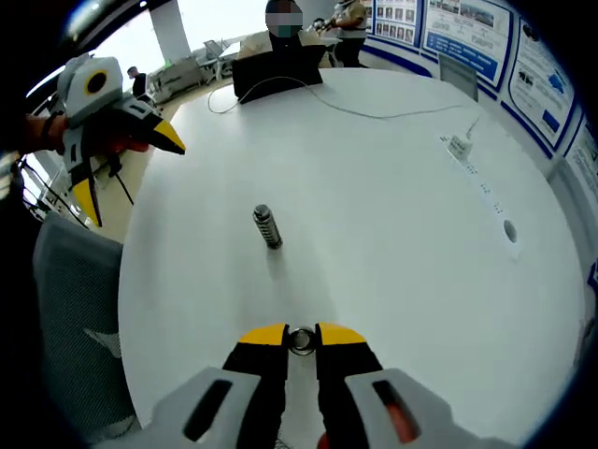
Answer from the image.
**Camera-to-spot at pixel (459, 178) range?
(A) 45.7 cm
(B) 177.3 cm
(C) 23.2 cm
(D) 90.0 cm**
(C) 23.2 cm

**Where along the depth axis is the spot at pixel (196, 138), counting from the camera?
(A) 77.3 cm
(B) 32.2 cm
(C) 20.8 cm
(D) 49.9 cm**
(B) 32.2 cm

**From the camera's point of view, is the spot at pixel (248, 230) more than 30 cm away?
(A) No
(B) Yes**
(A) No

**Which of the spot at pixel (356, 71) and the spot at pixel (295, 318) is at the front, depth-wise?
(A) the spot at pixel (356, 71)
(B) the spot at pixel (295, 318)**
(B) the spot at pixel (295, 318)

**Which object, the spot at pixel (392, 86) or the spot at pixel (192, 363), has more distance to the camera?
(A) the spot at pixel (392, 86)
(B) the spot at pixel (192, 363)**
(A) the spot at pixel (392, 86)

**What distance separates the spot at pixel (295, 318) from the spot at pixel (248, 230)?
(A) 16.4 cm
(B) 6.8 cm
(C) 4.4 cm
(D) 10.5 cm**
(D) 10.5 cm

